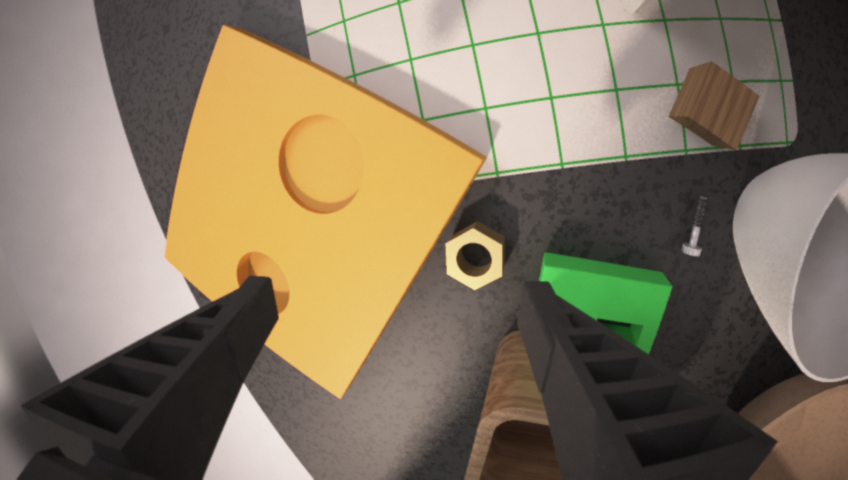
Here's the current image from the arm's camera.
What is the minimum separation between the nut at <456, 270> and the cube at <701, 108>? around 96 mm
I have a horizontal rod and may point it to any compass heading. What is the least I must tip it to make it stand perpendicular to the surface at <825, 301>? around 13 deg
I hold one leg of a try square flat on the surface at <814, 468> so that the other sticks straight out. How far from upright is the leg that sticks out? around 55 deg
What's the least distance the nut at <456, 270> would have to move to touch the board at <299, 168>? around 5 mm
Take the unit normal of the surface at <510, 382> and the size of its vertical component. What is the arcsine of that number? around 0 deg
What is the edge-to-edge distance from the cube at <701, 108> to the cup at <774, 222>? around 19 mm
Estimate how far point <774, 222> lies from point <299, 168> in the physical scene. around 209 mm
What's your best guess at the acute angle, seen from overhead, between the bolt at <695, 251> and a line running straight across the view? around 87 deg
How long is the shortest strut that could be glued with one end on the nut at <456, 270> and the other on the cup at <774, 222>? around 107 mm
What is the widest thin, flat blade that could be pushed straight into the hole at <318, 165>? around 49 mm
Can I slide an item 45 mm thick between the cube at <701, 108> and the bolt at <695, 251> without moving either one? no
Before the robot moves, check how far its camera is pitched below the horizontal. around 66 deg
